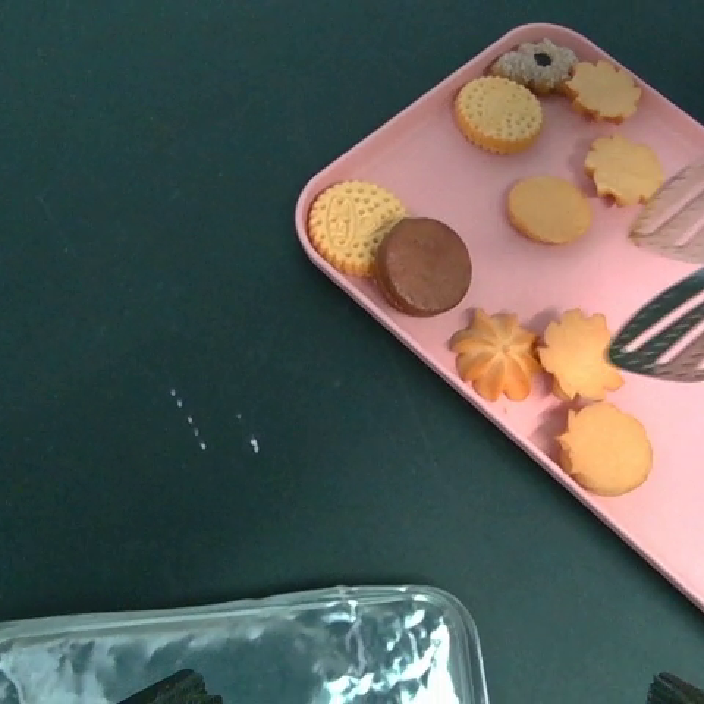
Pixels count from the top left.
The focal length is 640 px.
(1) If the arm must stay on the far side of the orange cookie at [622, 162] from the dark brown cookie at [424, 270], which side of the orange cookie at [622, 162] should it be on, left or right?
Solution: Right.
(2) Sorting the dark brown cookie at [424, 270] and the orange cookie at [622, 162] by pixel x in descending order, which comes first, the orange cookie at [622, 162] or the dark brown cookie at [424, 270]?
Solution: The orange cookie.
